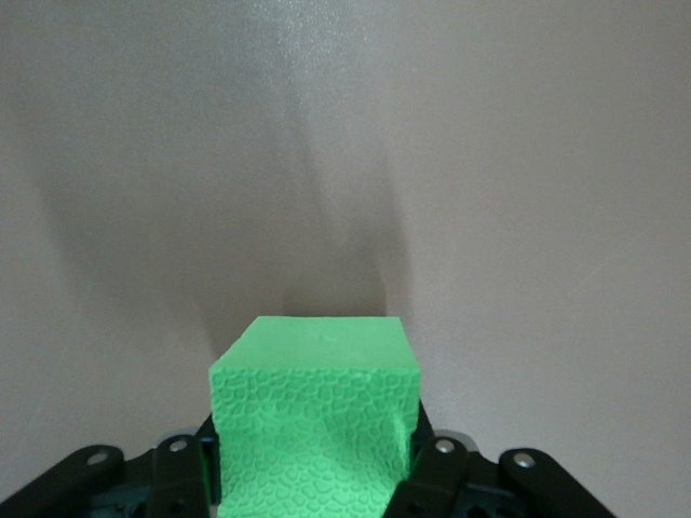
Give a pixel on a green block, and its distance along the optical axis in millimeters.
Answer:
(313, 410), 120 millimeters

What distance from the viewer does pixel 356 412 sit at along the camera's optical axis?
0.120 metres

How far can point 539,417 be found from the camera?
20.2cm

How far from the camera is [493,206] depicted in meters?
0.186

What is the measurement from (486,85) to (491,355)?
0.398ft

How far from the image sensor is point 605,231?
0.192 metres

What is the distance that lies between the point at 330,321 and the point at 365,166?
6.7 centimetres

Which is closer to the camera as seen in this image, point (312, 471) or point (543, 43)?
point (312, 471)

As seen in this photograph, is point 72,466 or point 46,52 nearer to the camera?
point 72,466

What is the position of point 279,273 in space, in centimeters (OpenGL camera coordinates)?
(-3.1, -0.4, -18.3)

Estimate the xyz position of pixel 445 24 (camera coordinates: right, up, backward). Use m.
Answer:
(0.040, 0.101, -0.174)

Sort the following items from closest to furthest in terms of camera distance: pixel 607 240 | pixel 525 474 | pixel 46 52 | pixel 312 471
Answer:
pixel 525 474 → pixel 312 471 → pixel 46 52 → pixel 607 240

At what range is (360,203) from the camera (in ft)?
0.597

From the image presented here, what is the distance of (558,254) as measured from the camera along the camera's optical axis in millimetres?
192

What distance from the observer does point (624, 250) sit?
19.4 centimetres

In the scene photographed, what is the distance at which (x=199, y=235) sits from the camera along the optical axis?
7.03 inches

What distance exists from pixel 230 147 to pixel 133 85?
4.5 cm

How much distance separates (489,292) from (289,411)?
112mm
